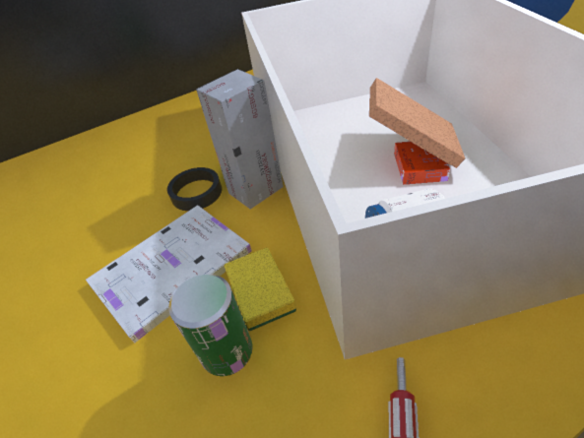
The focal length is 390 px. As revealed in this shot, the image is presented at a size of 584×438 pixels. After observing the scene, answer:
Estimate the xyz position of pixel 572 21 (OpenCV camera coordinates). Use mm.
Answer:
(758, -535, 1048)

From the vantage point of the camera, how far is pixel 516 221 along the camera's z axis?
13.58 inches

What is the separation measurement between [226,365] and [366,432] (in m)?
0.168

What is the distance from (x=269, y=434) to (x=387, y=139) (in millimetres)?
563

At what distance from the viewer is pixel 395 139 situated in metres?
0.756

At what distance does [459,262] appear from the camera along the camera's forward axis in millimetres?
369

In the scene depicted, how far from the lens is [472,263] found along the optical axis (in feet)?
1.231

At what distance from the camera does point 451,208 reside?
31.2cm

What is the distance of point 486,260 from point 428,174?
291 mm

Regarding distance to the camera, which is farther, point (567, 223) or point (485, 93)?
point (485, 93)

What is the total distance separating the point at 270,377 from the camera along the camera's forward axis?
1.486 ft

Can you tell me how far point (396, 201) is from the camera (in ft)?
1.669

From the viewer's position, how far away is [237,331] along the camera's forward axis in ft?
1.383

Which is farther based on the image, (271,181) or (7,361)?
(271,181)

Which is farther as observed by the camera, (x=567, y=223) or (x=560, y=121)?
(x=560, y=121)

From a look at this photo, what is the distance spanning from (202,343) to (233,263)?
166 mm

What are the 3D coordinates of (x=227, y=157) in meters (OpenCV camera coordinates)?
(-0.102, -0.097, 0.615)
